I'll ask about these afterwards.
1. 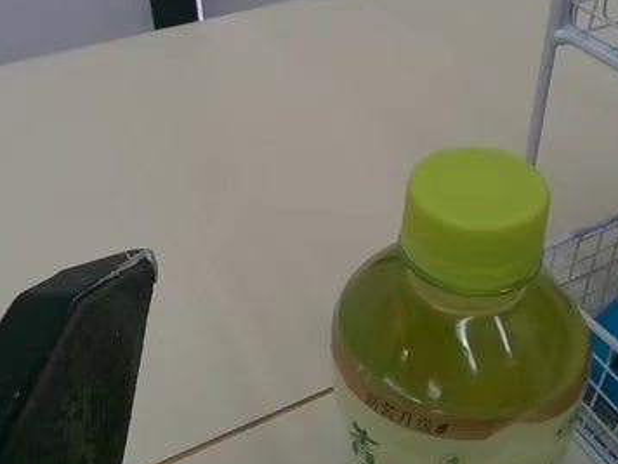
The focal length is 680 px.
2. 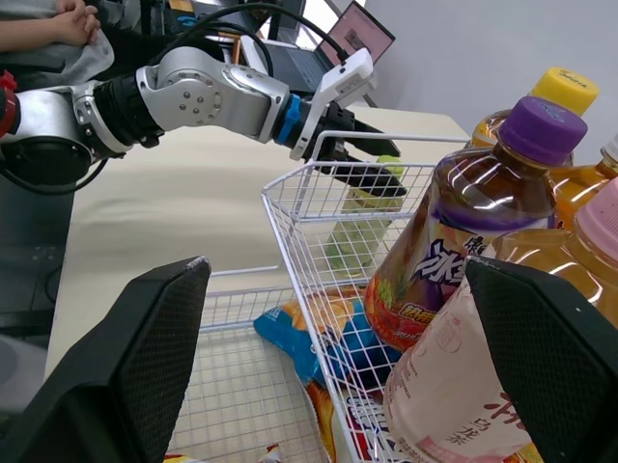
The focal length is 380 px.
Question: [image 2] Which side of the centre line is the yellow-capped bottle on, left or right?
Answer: right

